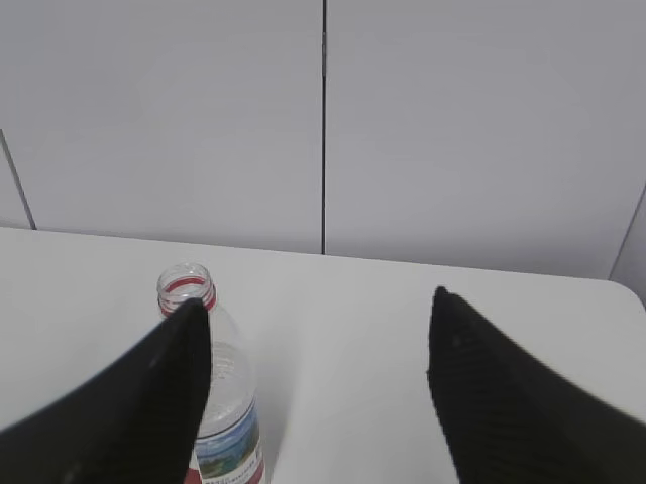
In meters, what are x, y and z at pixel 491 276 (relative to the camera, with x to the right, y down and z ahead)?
(0.208, 0.067, 0.623)

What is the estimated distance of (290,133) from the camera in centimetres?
57.8

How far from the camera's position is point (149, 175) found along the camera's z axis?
636 millimetres

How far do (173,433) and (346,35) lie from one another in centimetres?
47.9

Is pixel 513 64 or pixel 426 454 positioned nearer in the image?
pixel 426 454

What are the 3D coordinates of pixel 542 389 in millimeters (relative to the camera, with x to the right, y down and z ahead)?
(34, 26, 78)

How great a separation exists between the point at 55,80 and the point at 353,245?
16.14 inches

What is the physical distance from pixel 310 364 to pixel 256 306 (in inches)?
4.23

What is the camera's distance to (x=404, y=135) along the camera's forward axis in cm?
56.5

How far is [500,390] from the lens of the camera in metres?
0.086

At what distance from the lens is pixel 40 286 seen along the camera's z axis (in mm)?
605

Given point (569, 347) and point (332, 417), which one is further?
point (569, 347)

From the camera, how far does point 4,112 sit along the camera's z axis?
607mm

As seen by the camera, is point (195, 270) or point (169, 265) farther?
point (169, 265)

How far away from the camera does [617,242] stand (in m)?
0.618

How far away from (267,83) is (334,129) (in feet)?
0.296

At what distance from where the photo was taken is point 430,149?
571 millimetres

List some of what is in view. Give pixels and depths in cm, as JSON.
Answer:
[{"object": "bottle", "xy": [227, 403], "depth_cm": 31.1}]
